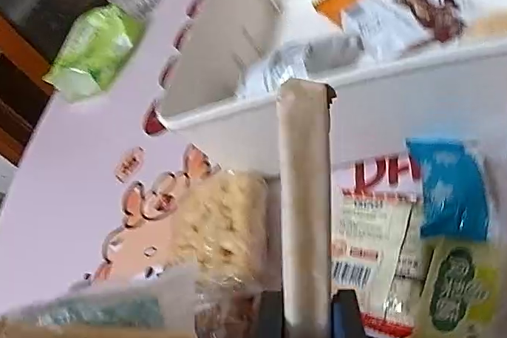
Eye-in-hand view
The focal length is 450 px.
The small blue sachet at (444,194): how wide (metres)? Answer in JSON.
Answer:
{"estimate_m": 0.03}
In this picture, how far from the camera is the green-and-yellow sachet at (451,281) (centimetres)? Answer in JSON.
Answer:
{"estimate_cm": 21}
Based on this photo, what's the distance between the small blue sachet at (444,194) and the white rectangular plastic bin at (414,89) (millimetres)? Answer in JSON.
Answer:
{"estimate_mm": 57}
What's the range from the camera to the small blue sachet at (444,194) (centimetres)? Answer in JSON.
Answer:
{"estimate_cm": 22}
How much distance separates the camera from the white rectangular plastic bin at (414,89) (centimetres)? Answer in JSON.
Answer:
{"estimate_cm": 23}
